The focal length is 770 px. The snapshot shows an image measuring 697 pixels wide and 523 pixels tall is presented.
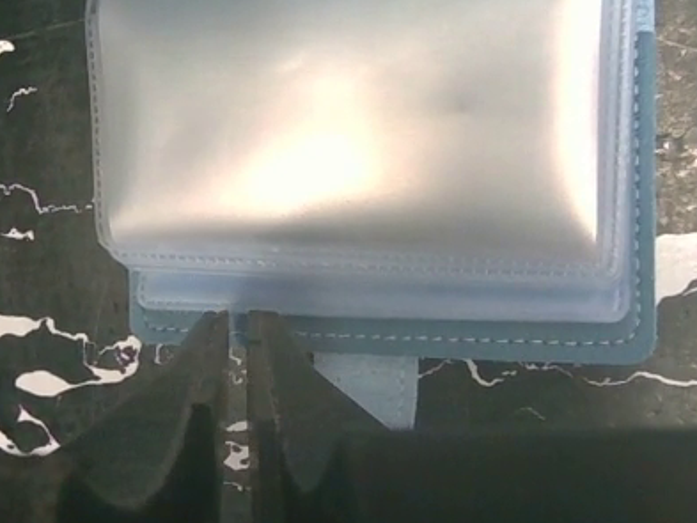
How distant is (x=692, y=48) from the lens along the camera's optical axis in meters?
0.14

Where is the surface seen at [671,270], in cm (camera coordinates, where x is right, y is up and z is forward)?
(5.7, -0.1, 14.5)

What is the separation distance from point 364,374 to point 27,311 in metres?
0.08

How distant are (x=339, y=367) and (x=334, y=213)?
3.4cm

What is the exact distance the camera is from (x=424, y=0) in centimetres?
13.3

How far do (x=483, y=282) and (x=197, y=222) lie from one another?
5.7 centimetres

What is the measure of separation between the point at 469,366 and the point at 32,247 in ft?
0.34

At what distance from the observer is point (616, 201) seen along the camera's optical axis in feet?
0.46

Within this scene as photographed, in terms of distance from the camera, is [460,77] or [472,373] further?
[472,373]

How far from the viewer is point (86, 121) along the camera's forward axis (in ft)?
0.54

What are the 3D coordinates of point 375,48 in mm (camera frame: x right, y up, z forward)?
(4, 38, 136)

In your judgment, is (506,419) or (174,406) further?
(506,419)

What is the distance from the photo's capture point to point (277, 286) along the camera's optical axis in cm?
15.7

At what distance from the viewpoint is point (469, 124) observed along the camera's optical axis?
0.14 metres

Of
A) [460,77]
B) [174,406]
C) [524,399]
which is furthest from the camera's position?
[524,399]

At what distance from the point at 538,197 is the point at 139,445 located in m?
0.08

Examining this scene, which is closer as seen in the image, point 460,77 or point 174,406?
point 174,406

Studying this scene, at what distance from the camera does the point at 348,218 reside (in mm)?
147

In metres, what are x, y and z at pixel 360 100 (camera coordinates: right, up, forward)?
(0.002, 0.029, 0.139)

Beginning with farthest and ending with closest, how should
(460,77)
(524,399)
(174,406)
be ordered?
1. (524,399)
2. (460,77)
3. (174,406)

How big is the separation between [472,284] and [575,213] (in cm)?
2.2

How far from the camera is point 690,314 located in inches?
5.76

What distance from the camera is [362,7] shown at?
0.14m
